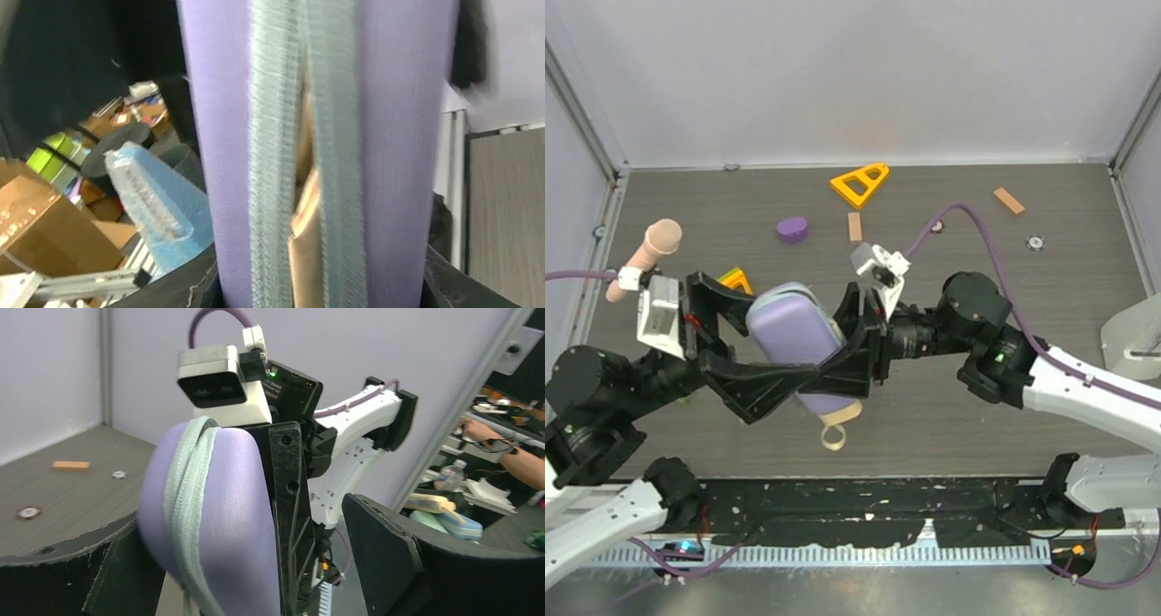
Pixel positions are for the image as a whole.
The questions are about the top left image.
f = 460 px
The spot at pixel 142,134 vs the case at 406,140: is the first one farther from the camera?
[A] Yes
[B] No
[A]

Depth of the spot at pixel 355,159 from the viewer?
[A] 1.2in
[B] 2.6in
[B]

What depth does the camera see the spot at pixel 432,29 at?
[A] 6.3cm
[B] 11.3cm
[A]

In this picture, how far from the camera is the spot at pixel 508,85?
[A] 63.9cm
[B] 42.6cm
[A]

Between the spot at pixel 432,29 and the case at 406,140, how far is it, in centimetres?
1.6cm

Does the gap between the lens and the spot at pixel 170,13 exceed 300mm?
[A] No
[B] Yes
[A]

